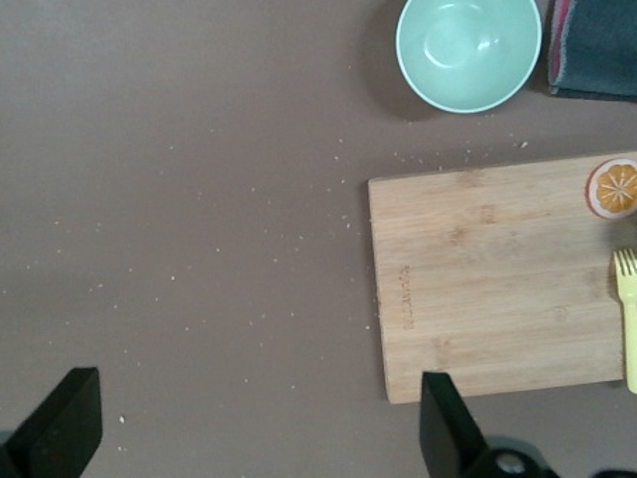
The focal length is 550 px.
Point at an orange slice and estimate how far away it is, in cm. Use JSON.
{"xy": [618, 187], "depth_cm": 50.6}
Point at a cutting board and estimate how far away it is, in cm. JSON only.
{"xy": [495, 269], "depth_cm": 52.7}
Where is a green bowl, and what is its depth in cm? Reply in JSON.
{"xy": [468, 40], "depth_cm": 48.4}
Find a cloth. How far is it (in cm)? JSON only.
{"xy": [626, 16], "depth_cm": 47.4}
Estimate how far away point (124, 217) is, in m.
0.53
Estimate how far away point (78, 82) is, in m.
0.51
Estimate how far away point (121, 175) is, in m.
0.52
